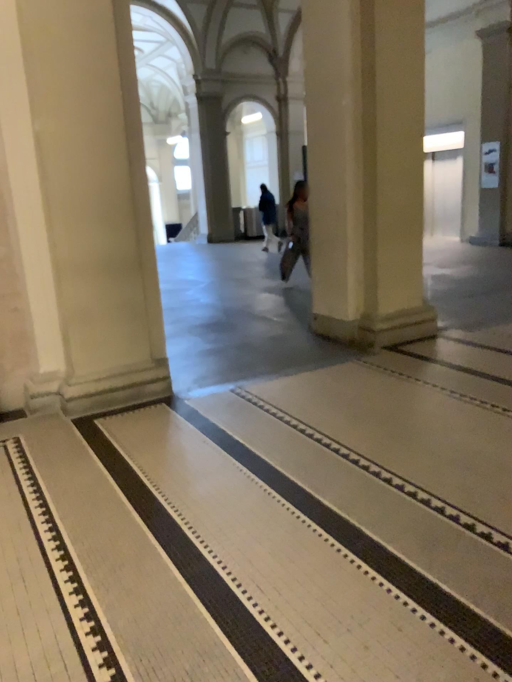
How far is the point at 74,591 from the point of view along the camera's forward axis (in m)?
2.08

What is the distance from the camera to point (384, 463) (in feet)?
9.45

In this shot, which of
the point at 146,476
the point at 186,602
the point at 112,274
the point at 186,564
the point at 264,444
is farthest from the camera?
the point at 112,274

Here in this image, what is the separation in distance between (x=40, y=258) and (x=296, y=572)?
2711mm

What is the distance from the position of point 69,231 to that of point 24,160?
21.9 inches

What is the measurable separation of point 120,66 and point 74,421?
231 cm

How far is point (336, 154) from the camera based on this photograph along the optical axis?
4980 mm

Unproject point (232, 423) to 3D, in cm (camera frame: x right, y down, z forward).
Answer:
(-15, 52, 354)

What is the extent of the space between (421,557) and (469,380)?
2100 mm

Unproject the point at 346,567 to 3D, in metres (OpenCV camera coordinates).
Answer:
(0.33, 0.84, 2.12)

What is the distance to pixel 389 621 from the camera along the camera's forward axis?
184cm

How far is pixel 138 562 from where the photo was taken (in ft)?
7.27

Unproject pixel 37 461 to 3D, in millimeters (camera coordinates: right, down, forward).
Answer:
(-1209, 671, 3156)

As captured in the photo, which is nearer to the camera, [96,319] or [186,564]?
[186,564]

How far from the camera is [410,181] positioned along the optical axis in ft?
16.3

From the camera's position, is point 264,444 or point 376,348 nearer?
point 264,444

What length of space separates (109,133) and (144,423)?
1882mm

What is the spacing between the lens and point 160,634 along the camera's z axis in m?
1.85

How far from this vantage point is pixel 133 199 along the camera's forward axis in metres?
3.99

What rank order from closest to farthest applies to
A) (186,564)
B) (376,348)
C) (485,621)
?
(485,621) → (186,564) → (376,348)

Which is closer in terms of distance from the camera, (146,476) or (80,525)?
(80,525)

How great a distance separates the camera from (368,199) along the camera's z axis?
195 inches

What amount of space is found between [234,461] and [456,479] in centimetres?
110
